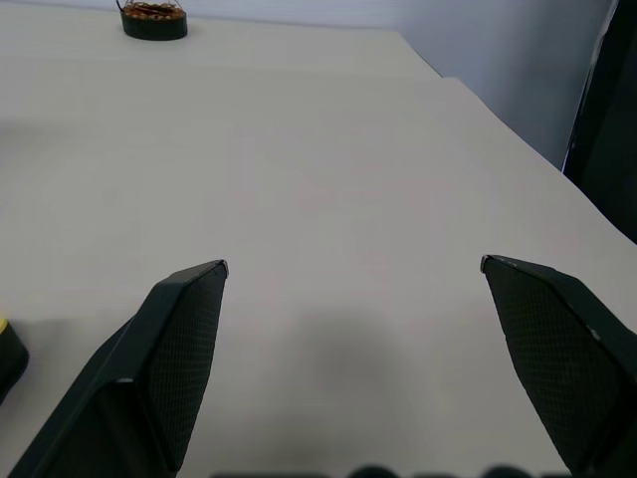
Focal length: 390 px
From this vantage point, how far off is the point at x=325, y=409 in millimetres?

124

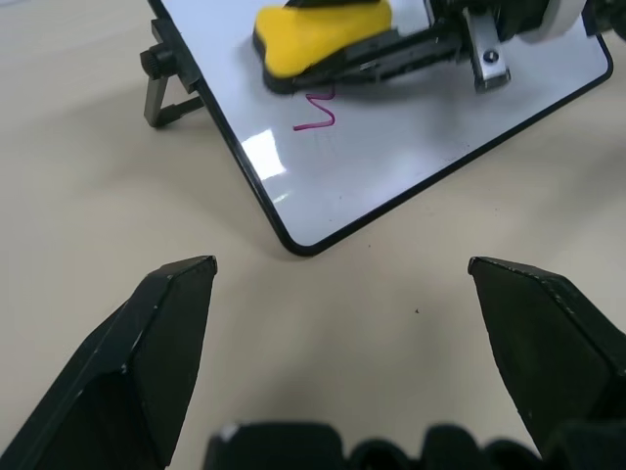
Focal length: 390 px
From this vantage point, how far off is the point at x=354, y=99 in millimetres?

200

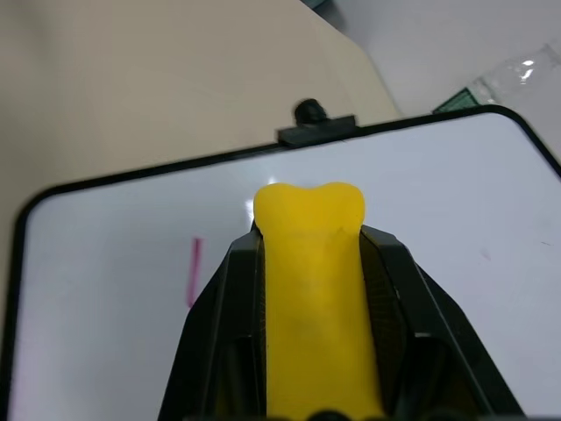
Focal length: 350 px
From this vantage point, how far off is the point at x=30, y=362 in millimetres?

95

